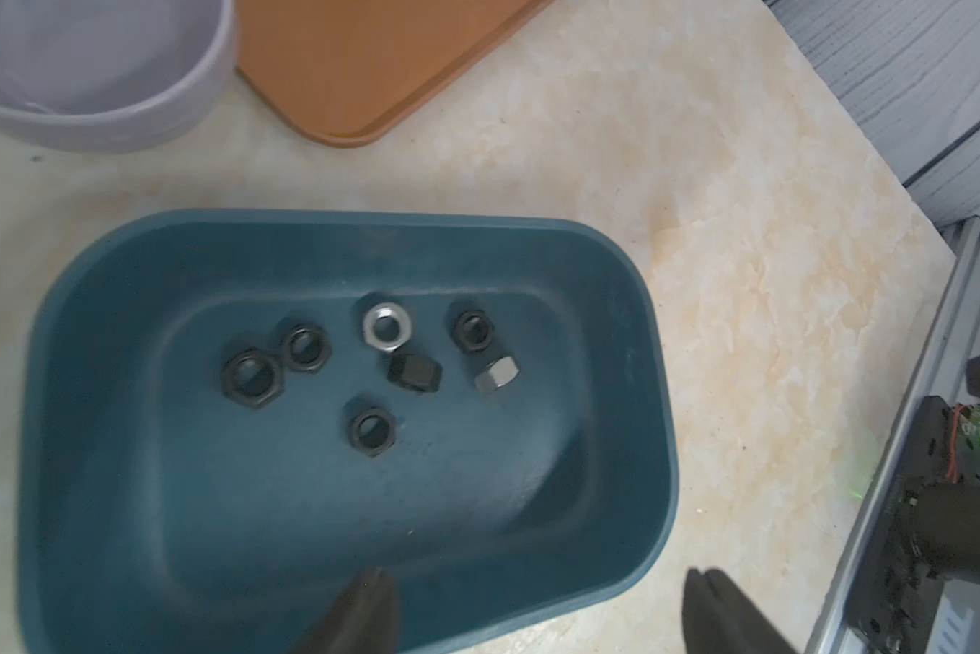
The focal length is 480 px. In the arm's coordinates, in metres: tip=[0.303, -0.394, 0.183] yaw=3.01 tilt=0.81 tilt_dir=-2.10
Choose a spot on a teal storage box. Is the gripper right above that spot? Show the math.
Teal storage box: pixel (341, 525)
Spot straight below the gripper: (400, 496)
Offset right in the image ≈ -0.027 m
Offset up in the image ≈ -0.011 m
Image right, in the arm's axes = (cos(yaw), sin(yaw)) = (cos(3.01), sin(3.01)) = (-0.991, 0.131)
Image up, in the arm's axes = (-sin(yaw), cos(yaw)) = (-0.131, -0.991)
Move = offset right × image right + offset up × image up = -0.027 × (-0.991, 0.131) + (-0.011) × (-0.131, -0.991) = (0.028, 0.007) m
Goal = tip + move = (0.303, -0.394) + (0.028, 0.007) = (0.331, -0.387) m
Distance to move = √(0.028² + 0.007²) = 0.029 m
Lined up (within 0.02 m)? 0.029 ≥ 0.02, so no
